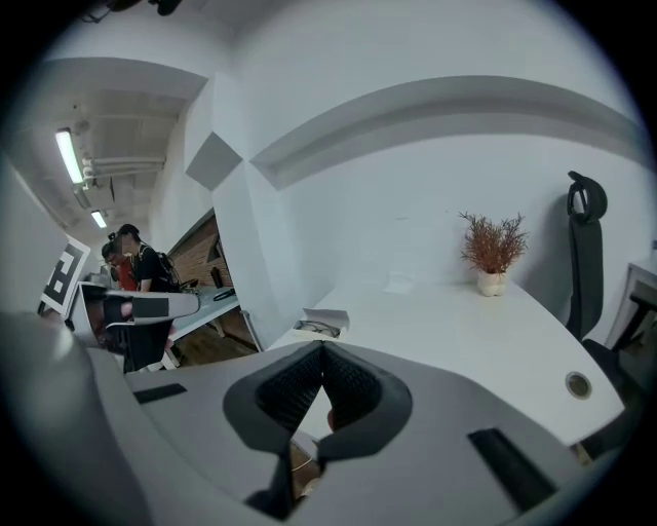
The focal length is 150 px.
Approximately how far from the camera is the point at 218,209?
79.4cm

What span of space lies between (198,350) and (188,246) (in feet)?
4.444

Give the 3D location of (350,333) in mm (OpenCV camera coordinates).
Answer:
(64, 196, 411)

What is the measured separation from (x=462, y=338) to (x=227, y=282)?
164.0cm

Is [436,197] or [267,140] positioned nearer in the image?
[436,197]

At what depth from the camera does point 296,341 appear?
16.18 inches

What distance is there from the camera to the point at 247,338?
1.448 metres

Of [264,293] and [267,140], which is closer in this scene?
[267,140]

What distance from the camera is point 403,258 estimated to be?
59.2 centimetres

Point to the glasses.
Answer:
(316, 327)

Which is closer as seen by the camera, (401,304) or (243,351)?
(401,304)

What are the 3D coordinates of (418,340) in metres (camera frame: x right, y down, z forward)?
(0.219, 0.186, 0.322)

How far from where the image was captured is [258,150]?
1.917 ft

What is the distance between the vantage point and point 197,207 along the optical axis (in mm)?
1035

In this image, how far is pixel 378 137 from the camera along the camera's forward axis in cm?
50.3

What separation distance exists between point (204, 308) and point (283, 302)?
0.613 meters

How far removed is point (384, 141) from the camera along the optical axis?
0.498m

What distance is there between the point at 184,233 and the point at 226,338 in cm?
137.0
